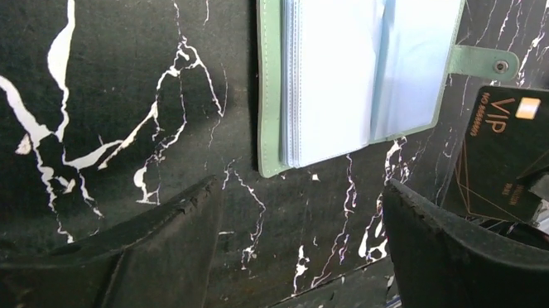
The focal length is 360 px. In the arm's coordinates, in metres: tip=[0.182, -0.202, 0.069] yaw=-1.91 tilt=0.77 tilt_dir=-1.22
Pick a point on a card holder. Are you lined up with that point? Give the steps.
Card holder: at (360, 54)
Spot straight below the gripper: (240, 140)
Gap right in the image ≈ 0.070 m
Gap up in the image ≈ 0.039 m
Image right, in the arm's axes = (cos(yaw), sin(yaw)) = (cos(-1.91), sin(-1.91)) = (-0.333, -0.943)
Image up, in the arm's axes = (-sin(yaw), cos(yaw)) = (0.943, -0.333)
Move = gap right · image right + gap up · image up = 0.070 · (-0.333, -0.943) + 0.039 · (0.943, -0.333) = (0.013, -0.079) m
Target = tip + move = (0.182, -0.202) + (0.013, -0.079) = (0.195, -0.281) m
Length of the move = √(0.013² + (-0.079)²) = 0.080 m
Lined up (within 0.02 m)? 0.080 ≥ 0.02, so no
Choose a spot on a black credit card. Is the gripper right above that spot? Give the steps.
Black credit card: at (526, 122)
Spot straight below the gripper: (240, 140)
Gap right in the image ≈ 0.117 m
Gap up in the image ≈ 0.012 m
Image right, in the arm's axes = (cos(yaw), sin(yaw)) = (cos(-1.91), sin(-1.91)) = (-0.333, -0.943)
Image up, in the arm's axes = (-sin(yaw), cos(yaw)) = (0.943, -0.333)
Move = gap right · image right + gap up · image up = 0.117 · (-0.333, -0.943) + 0.012 · (0.943, -0.333) = (-0.028, -0.114) m
Target = tip + move = (0.182, -0.202) + (-0.028, -0.114) = (0.154, -0.316) m
Length of the move = √((-0.028)² + (-0.114)²) = 0.117 m
Lined up (within 0.02 m)? 0.117 ≥ 0.02, so no
